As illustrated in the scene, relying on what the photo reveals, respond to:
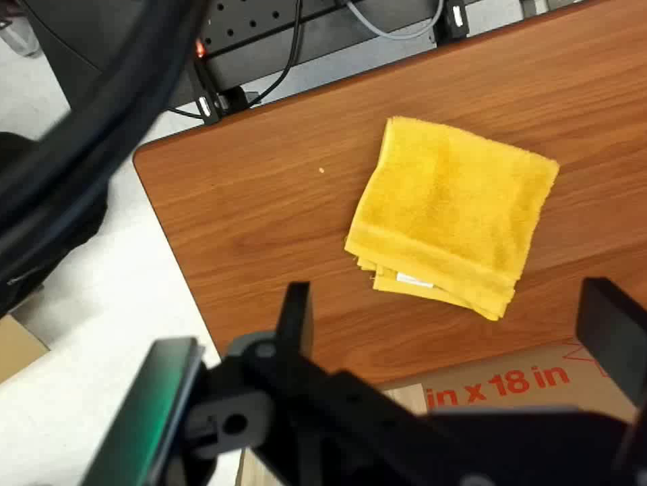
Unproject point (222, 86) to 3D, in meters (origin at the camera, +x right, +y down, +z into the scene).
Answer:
(-0.111, -0.172, 0.557)

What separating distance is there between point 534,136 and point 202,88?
345 millimetres

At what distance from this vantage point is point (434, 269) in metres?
0.531

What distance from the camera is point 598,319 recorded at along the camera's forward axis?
0.142 m

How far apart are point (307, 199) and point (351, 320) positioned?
0.498ft

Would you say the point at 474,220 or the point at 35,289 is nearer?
the point at 474,220

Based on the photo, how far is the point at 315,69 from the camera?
0.908 meters

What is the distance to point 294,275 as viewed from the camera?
564mm

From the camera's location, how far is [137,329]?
146.9 centimetres

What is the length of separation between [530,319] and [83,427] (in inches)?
59.86

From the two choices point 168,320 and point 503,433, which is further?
point 168,320

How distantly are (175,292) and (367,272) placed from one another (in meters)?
0.984

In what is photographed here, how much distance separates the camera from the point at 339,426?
8.6 centimetres

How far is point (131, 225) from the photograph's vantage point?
4.477 feet

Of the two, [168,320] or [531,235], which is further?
[168,320]

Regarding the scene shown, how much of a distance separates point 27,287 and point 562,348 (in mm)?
1309

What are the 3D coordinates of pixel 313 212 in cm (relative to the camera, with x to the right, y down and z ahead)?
(-1.1, -3.3, 53.9)

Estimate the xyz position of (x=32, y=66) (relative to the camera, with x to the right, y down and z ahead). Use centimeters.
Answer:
(-72.4, -44.2, 130.5)

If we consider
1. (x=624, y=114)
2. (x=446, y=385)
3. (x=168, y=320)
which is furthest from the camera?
(x=168, y=320)

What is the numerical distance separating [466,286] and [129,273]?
1122 millimetres

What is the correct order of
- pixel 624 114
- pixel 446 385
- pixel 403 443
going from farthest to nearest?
pixel 446 385 → pixel 624 114 → pixel 403 443

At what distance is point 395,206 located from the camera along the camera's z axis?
51.9cm

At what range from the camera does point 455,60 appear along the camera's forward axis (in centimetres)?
47.1
